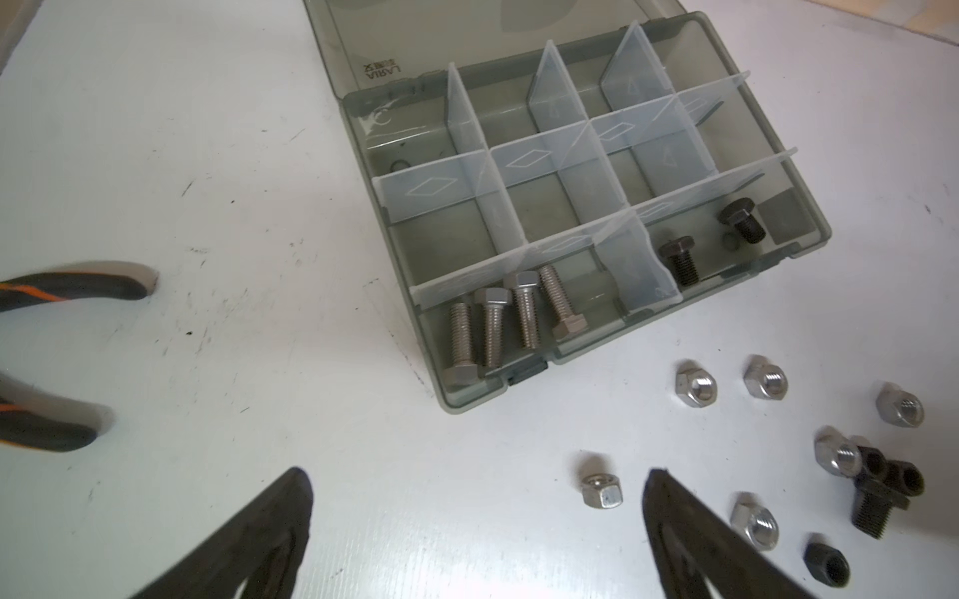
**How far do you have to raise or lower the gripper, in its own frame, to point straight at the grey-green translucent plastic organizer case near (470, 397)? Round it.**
down by 4 cm

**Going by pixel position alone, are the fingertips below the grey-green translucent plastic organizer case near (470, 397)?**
yes

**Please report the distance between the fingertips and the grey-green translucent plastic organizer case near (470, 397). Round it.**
9 cm

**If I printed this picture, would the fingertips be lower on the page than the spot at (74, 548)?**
no

